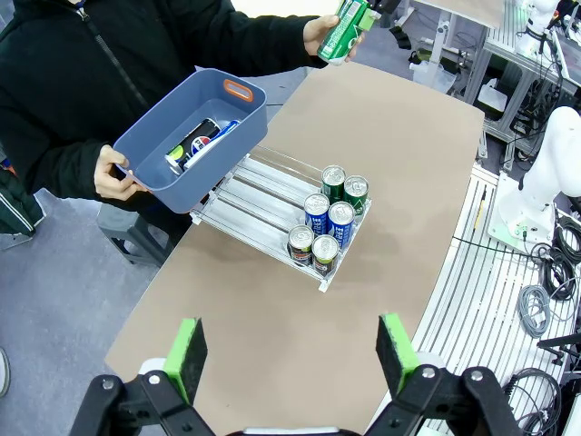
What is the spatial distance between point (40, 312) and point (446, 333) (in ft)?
7.38

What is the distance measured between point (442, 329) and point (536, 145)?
1764mm

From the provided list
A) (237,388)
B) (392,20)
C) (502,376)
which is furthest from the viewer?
(392,20)

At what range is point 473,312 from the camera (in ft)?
2.53

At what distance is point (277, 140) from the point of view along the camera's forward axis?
35.74 inches

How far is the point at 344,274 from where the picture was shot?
2.372 feet

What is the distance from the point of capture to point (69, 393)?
1384 millimetres

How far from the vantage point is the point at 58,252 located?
1817 millimetres

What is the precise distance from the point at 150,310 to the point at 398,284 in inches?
23.02

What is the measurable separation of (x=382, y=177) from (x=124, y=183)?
2.015 ft

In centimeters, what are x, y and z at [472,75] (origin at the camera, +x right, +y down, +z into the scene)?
(107.5, -85.9, 160.2)

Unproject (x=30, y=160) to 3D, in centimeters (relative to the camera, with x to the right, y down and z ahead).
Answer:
(-54.6, -12.5, 51.7)

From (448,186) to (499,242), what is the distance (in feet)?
0.89

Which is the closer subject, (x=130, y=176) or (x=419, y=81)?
(x=130, y=176)

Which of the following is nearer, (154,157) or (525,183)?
(154,157)

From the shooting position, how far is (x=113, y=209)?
4.671 ft

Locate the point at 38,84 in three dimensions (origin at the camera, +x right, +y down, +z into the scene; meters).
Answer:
(-0.491, -0.262, 0.455)

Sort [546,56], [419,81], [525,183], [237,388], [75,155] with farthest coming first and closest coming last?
[419,81], [546,56], [525,183], [237,388], [75,155]

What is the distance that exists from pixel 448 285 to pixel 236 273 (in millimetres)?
566

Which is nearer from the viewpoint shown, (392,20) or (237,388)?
(237,388)

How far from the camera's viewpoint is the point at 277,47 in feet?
2.03

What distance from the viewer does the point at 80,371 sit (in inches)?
57.10

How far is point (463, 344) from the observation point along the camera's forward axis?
2.419 ft
